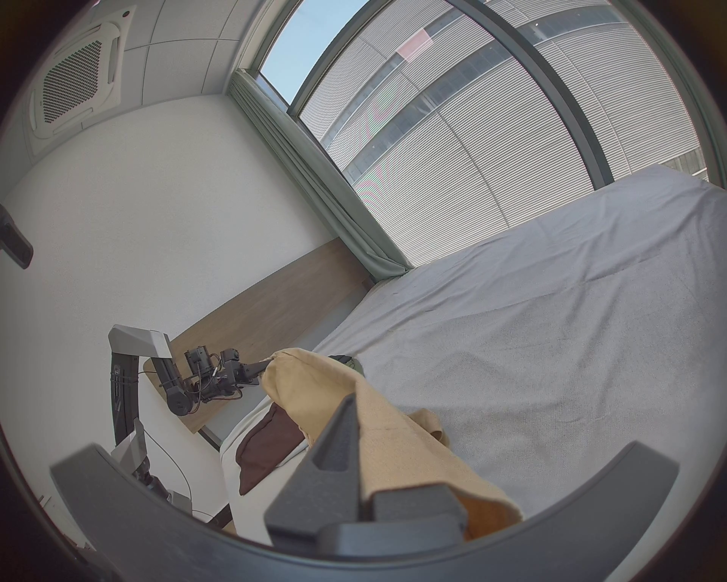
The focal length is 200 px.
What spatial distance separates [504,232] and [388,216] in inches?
29.59

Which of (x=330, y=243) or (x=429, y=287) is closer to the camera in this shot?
(x=429, y=287)

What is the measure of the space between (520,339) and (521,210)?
0.949 m

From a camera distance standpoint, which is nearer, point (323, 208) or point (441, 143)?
point (441, 143)

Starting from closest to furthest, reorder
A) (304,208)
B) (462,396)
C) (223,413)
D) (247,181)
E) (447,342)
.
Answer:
(462,396) < (447,342) < (223,413) < (247,181) < (304,208)

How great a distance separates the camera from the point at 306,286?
1.202 metres

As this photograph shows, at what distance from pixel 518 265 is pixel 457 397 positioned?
1.557 feet

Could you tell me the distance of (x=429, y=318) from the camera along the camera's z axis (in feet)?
2.034

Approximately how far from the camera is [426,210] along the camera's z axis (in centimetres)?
114.7

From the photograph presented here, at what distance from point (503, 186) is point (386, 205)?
738 mm

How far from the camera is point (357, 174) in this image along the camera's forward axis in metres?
1.270

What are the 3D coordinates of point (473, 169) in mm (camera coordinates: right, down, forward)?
(610, -673, 888)

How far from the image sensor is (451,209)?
1069 mm

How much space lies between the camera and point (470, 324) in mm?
461

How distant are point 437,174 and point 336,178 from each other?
2.169 ft

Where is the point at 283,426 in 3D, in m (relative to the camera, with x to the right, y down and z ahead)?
(-0.227, 0.383, 0.464)

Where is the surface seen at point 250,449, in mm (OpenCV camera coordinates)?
(-337, 470, 435)

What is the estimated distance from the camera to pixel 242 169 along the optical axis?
45.85 inches

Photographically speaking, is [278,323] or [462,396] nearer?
[462,396]

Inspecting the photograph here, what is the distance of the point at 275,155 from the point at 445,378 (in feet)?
6.274

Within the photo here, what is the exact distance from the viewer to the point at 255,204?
1185mm

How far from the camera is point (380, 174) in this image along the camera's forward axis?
3.883ft

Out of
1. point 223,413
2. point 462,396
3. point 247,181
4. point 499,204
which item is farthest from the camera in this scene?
point 247,181
